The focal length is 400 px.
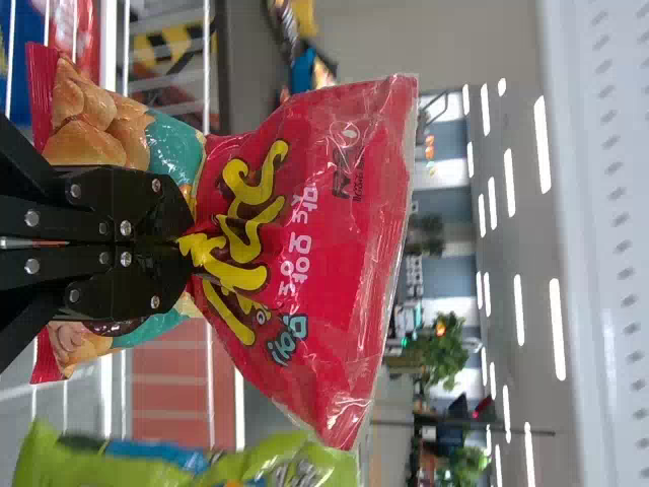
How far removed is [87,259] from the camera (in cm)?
11.9

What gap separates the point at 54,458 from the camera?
9.86 inches

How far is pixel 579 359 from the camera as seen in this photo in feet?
0.779

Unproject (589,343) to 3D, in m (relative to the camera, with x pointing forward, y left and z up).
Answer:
(0.237, -0.156, -0.061)

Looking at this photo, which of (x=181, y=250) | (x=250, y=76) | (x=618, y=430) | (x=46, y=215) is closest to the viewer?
(x=46, y=215)

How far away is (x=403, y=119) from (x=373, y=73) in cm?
182.2

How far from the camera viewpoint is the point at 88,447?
26.2 cm

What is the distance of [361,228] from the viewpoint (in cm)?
15.7

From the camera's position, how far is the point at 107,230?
12.9cm

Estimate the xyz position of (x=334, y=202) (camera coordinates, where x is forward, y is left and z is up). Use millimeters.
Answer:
(159, -2, 15)

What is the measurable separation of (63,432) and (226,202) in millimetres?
241

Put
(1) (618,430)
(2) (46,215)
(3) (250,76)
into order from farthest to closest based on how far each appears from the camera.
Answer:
(3) (250,76), (1) (618,430), (2) (46,215)

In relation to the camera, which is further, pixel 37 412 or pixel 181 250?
pixel 37 412

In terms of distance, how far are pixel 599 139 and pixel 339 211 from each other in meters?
0.190

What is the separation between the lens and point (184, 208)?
16.9 cm

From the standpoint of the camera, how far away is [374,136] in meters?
0.168

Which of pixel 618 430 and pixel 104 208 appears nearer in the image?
pixel 104 208

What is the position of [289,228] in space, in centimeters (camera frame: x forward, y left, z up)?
(16.2, 1.6, 0.5)

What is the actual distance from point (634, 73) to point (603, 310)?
5.75 inches

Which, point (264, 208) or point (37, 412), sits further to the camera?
point (37, 412)

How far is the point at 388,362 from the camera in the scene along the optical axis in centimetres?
766.6

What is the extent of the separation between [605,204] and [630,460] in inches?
5.86

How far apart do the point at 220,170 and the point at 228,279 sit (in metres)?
0.057
